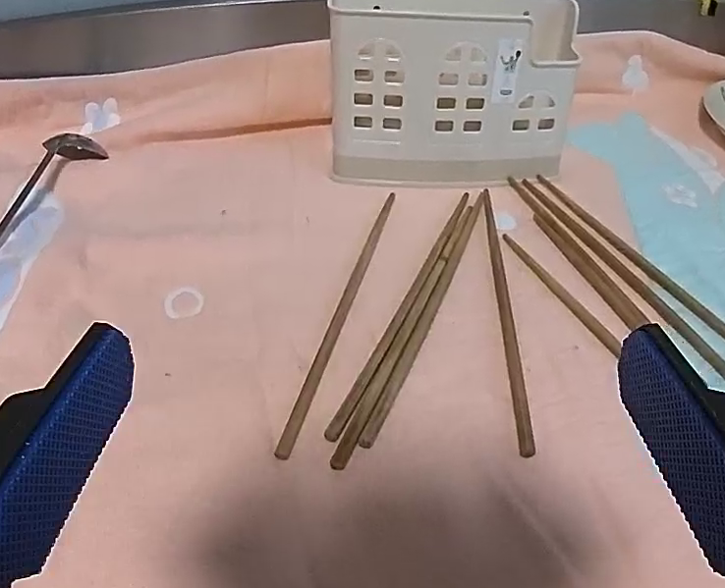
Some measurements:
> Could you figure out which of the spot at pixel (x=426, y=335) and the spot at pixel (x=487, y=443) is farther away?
spot at pixel (x=426, y=335)
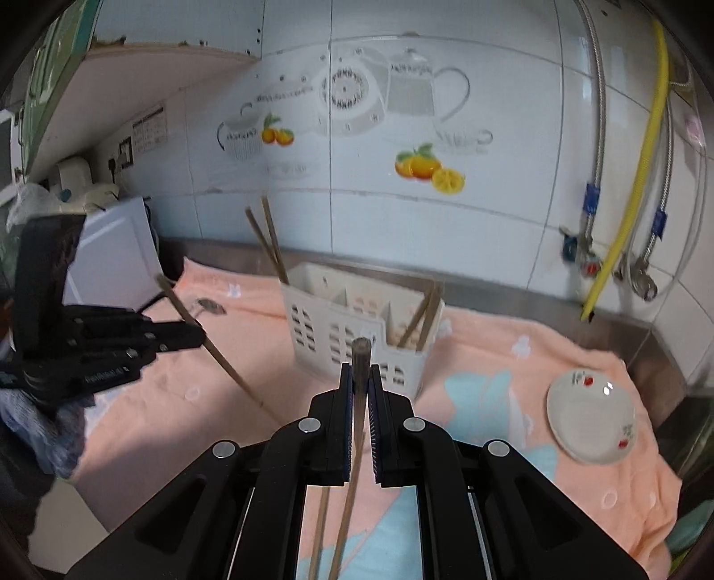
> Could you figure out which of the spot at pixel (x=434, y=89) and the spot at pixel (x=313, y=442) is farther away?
spot at pixel (x=434, y=89)
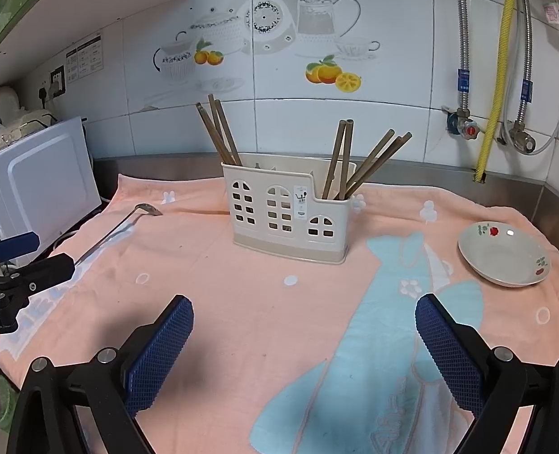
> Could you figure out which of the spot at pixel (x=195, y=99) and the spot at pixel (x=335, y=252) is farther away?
spot at pixel (x=195, y=99)
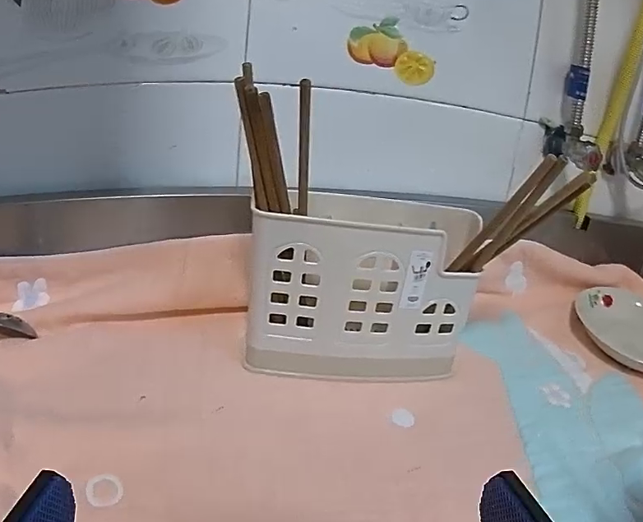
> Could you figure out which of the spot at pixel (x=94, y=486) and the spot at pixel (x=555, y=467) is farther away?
spot at pixel (x=555, y=467)
